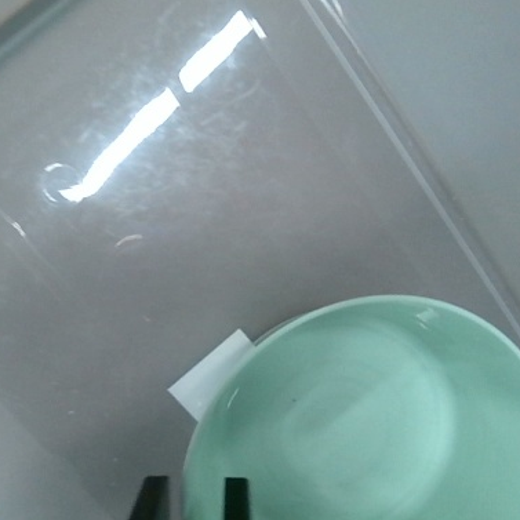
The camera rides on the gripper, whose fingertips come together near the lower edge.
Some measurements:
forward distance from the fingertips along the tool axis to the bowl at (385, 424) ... 1.7 in.
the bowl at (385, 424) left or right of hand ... Right.
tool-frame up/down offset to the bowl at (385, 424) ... Up by 0.5 in.
